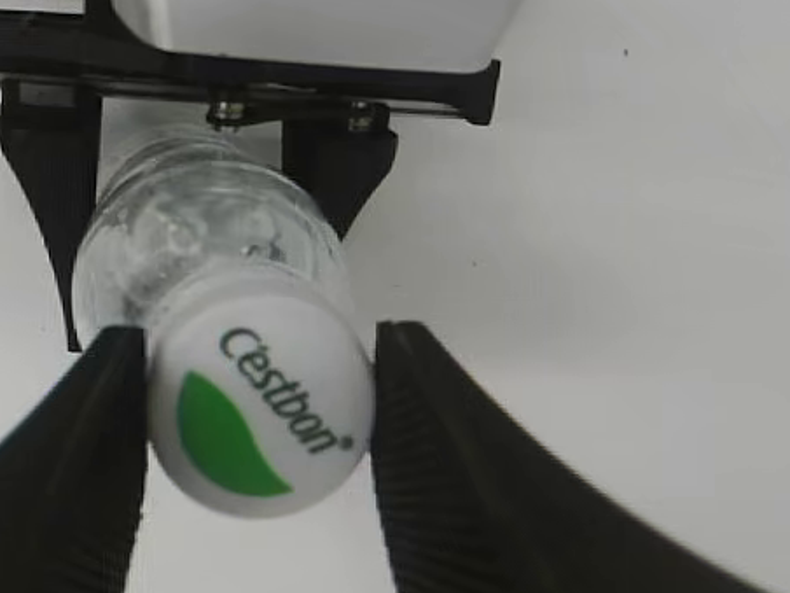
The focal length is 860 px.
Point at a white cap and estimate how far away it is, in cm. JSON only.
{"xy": [261, 397], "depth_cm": 12.1}
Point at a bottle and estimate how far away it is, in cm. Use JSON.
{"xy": [296, 424], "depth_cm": 12.2}
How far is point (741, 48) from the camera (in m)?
0.33
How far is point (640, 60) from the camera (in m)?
0.33
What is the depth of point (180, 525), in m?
0.32
